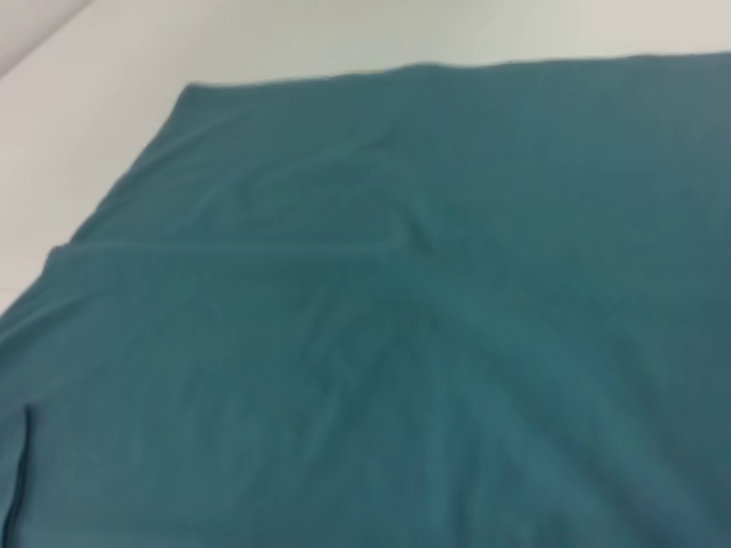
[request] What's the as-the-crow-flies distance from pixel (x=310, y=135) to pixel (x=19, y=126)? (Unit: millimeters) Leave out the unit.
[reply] 350
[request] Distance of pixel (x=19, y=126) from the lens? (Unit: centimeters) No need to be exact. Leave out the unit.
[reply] 72
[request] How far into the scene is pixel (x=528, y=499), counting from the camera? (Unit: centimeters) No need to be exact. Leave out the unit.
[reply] 30
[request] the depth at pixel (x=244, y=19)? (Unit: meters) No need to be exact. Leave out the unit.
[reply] 0.76
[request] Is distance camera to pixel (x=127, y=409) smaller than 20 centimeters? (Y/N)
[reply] N.
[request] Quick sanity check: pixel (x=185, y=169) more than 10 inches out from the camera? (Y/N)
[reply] Y.
